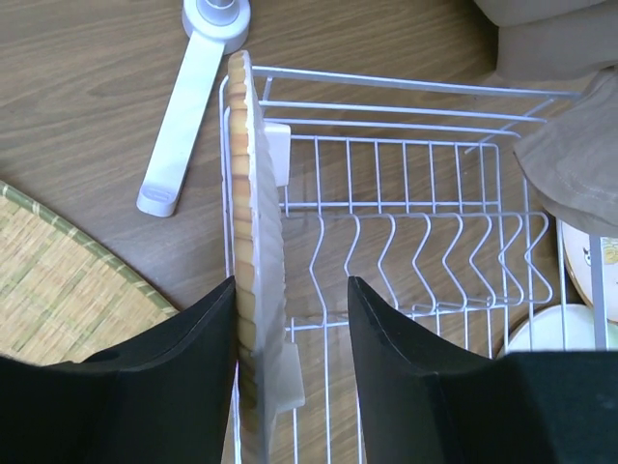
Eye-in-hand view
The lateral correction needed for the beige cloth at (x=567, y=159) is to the right.
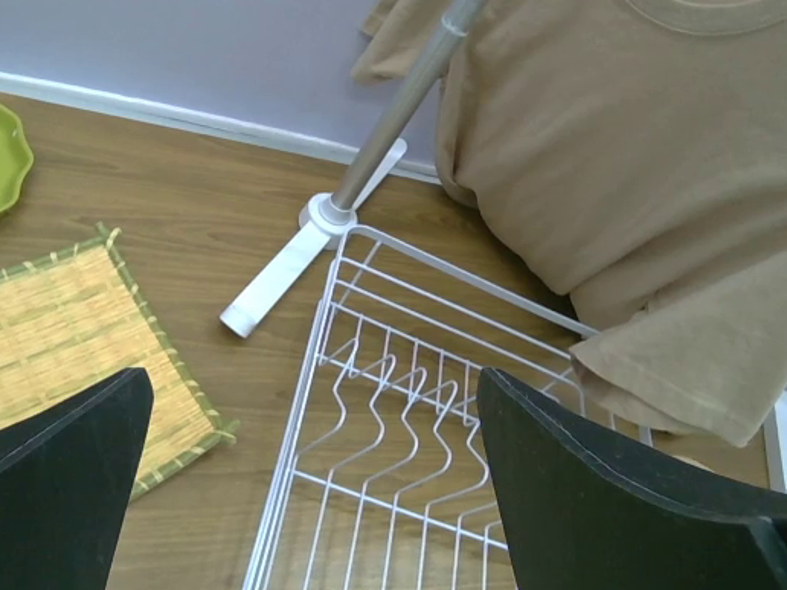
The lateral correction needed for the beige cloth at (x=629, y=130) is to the right.
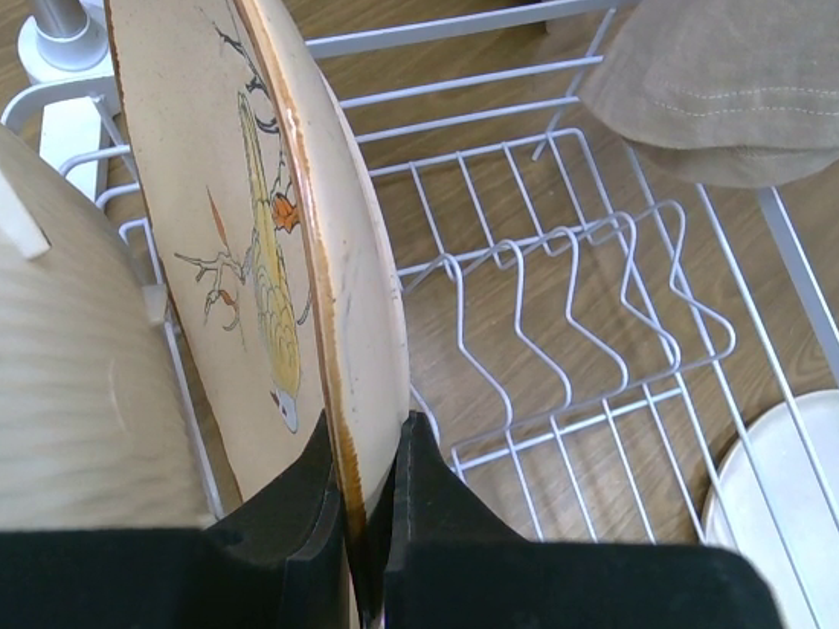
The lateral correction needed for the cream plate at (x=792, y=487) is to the right.
